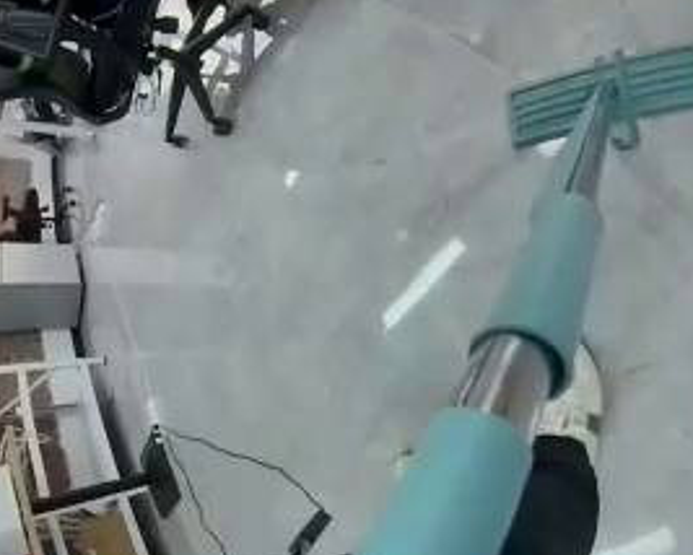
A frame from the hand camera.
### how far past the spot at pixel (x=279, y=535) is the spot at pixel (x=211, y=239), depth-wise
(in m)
0.33

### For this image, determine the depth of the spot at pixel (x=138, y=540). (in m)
1.57

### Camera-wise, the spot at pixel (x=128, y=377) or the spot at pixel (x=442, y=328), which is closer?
spot at pixel (x=442, y=328)

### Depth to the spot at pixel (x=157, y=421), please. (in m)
1.67

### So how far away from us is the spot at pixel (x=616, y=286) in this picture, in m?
0.51

